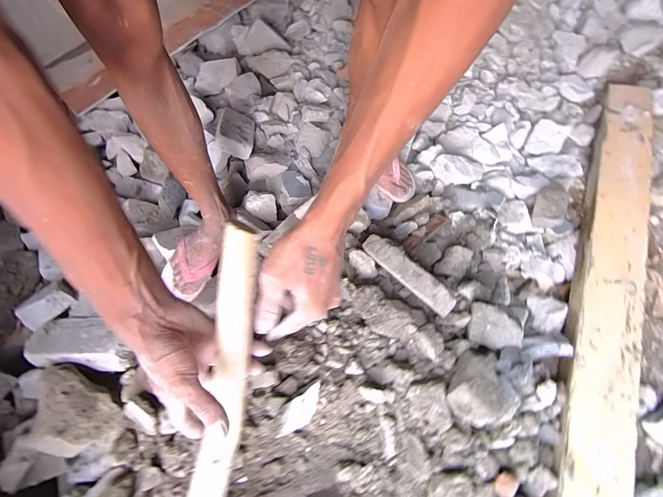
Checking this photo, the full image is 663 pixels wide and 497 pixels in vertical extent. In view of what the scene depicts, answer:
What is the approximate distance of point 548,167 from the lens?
34.78 inches

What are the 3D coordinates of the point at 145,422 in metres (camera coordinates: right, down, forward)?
(-0.348, 0.326, 0.586)

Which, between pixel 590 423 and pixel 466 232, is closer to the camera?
pixel 590 423

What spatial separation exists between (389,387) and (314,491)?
0.736 ft

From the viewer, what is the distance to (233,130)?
2.926 feet

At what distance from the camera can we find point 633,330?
669mm

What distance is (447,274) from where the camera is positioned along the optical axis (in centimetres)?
73.7

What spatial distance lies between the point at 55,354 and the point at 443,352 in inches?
30.22

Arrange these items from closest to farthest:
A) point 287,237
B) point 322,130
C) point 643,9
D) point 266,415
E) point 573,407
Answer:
point 287,237
point 266,415
point 573,407
point 322,130
point 643,9

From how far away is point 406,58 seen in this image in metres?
0.200

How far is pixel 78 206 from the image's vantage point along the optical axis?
0.829 feet

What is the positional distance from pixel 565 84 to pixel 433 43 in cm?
113.6

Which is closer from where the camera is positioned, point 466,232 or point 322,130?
point 466,232

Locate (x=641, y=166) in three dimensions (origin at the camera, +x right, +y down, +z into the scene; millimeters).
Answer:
(805, -212, 811)

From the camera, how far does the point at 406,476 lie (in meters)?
0.573

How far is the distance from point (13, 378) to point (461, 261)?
3.215 feet

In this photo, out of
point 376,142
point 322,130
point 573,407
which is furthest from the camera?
point 322,130

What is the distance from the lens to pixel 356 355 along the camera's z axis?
632mm

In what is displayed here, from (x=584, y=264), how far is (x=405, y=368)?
0.531 metres

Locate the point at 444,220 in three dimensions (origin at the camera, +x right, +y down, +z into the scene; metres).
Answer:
(0.288, -0.070, 0.797)

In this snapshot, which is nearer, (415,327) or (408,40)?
(408,40)

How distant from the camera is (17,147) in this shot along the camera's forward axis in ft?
0.742

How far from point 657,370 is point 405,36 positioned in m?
0.969
